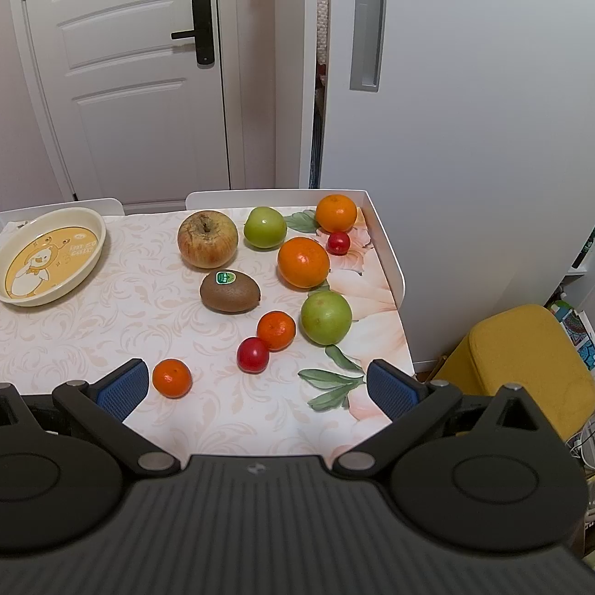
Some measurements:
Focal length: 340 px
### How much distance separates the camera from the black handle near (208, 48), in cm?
~99.3 cm.

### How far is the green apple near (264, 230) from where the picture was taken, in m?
~0.421 m.

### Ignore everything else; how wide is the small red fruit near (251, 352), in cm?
~3.0 cm.

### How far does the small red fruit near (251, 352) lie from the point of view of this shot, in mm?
~312 mm.

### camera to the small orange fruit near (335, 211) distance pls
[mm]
~446 mm.

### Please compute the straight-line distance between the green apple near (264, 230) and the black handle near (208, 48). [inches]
~37.9 in.

